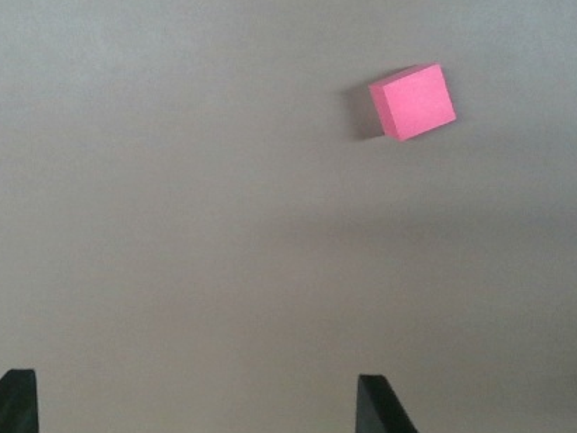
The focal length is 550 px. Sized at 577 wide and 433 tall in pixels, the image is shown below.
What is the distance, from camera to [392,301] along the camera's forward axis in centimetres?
67.1

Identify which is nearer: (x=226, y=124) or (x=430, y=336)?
(x=226, y=124)

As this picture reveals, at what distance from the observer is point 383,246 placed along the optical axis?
0.65 meters

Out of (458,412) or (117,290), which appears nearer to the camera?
(117,290)

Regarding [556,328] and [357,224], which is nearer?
[357,224]

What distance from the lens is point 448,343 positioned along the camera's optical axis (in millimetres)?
690

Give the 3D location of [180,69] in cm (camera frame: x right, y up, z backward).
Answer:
(-11.9, 16.1, -58.3)

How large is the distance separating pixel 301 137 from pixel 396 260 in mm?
186

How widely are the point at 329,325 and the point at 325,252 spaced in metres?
0.09

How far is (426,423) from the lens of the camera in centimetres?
71.6

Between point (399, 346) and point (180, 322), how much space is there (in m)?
0.27

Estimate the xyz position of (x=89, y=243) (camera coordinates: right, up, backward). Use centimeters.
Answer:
(-23.5, -3.2, -62.3)

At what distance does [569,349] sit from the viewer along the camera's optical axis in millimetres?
704

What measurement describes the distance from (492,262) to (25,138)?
55.9 centimetres

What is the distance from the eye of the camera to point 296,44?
587mm

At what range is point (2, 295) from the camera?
2.068 ft

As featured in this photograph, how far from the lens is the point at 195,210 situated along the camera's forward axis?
623 millimetres

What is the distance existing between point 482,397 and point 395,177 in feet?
1.00

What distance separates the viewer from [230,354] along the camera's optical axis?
2.207 feet

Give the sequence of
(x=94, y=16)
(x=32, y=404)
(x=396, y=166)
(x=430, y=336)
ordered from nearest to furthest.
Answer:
(x=32, y=404), (x=94, y=16), (x=396, y=166), (x=430, y=336)

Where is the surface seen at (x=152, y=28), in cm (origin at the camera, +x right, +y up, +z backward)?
(-14.7, 20.3, -57.0)

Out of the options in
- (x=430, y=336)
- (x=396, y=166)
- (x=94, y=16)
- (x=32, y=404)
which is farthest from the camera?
(x=430, y=336)

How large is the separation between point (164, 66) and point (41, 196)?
0.681ft
